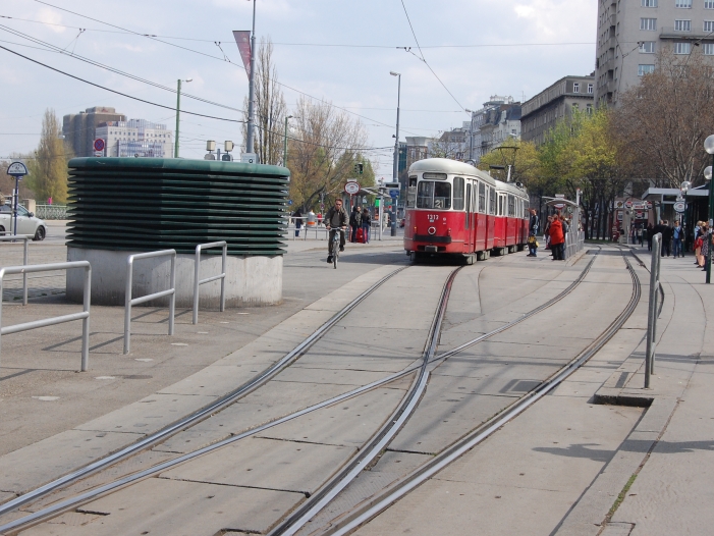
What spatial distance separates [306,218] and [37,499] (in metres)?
40.8

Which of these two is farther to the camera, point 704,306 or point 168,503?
point 704,306

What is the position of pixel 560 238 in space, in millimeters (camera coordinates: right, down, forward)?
(7175, -1023, 31739)

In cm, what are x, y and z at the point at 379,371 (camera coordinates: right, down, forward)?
(24, 111, 964)

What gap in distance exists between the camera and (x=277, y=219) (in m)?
14.5

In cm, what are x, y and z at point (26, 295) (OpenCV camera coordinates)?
(-492, 40, 1340)

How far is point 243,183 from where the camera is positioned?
14.0 metres

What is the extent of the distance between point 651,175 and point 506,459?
59.9 meters

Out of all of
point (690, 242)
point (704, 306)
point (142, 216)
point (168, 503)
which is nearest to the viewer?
point (168, 503)

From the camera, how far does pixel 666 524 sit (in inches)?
190

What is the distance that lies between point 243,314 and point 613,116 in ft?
166

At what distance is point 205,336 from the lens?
11.4 metres

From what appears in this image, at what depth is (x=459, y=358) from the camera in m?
10.6

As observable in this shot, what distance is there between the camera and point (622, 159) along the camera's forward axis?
59176mm

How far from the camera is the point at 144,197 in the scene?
536 inches

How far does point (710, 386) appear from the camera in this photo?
29.3 feet

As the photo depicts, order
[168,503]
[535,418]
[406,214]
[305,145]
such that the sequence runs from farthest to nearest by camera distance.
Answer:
[305,145], [406,214], [535,418], [168,503]

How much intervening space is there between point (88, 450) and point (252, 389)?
97.9 inches

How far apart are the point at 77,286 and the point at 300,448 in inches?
330

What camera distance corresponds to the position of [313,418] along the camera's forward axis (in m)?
7.37

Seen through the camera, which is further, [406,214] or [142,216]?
[406,214]

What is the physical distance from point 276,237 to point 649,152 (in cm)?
4518

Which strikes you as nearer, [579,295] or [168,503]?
[168,503]
